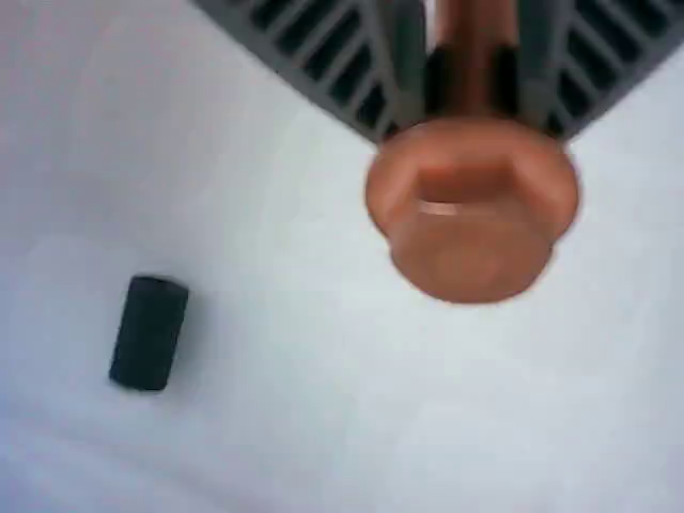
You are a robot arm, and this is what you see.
Pixel [309, 241] sits 30 centimetres from the camera.
Seen from the camera, pixel [249, 440] lies at a depth of 30 centimetres.
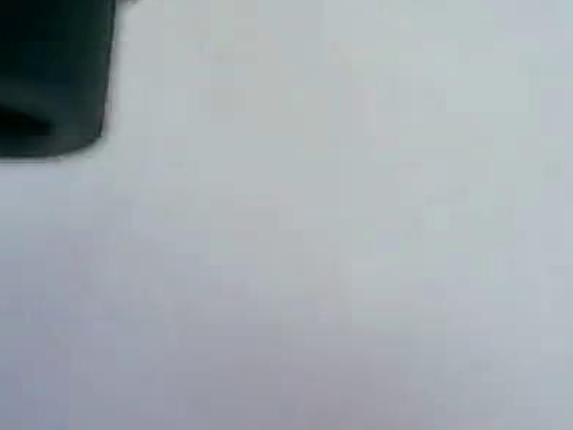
Pixel [321, 376] sits 21 centimetres from the camera.
Seen from the camera, pixel [358, 239] lies at a depth of 19 centimetres.
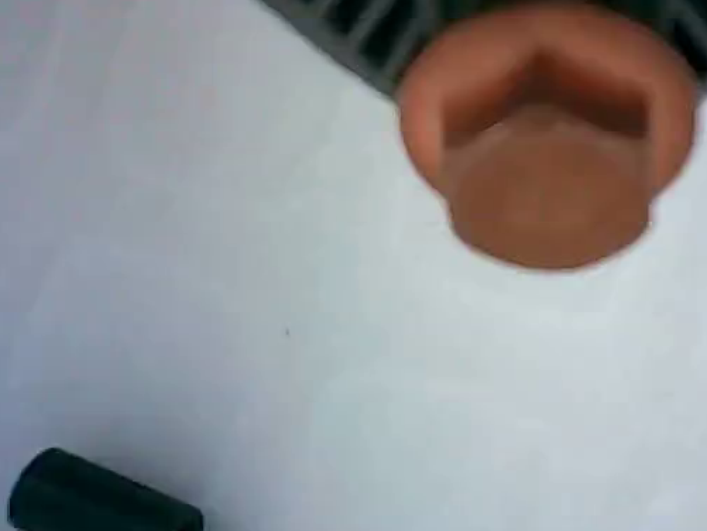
Pixel [617, 427] sits 29 centimetres from the camera.
Seen from the camera, the white paper at pixel [353, 393] lies at a depth of 27 centimetres.
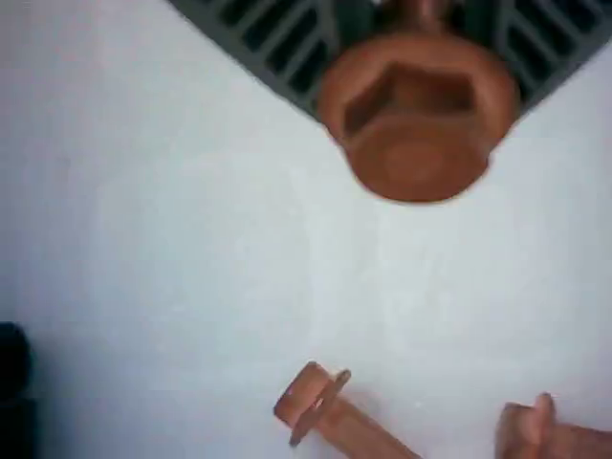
Pixel [178, 439] sits 27 centimetres from the camera.
Seen from the camera, pixel [145, 378] lies at a depth of 25 centimetres.
